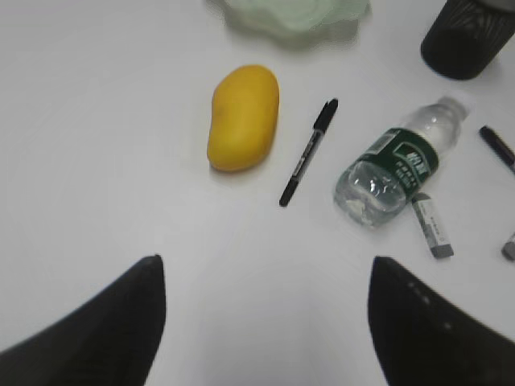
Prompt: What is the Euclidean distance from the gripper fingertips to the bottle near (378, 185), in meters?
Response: 0.236

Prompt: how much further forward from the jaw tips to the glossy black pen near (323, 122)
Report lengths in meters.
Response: 0.300

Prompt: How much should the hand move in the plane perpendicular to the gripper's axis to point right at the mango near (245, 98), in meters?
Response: 0.015 to the left, 0.012 up

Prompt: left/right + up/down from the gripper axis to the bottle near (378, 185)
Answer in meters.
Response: 0.098 to the right, 0.051 down

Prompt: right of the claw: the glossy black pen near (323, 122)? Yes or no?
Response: yes

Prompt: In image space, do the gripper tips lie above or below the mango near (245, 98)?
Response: below

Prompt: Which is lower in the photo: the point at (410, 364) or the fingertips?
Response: the point at (410, 364)

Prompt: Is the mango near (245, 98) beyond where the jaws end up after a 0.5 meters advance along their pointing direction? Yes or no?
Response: no

